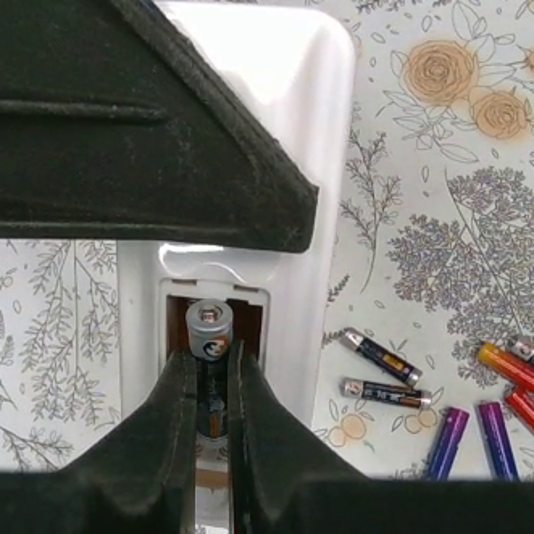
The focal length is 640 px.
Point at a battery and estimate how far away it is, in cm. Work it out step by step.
Pixel: (208, 317)
Endpoints: (209, 299), (209, 441)
Span in the image = 441 - 299 = 142 px
Real span ≈ 3.2 cm
Depth = focal length · real span / span in the image = 640 · 3.2 / 142 = 14.4 cm
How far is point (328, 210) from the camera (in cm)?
12.8
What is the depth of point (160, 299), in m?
0.140
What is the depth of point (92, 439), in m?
0.343
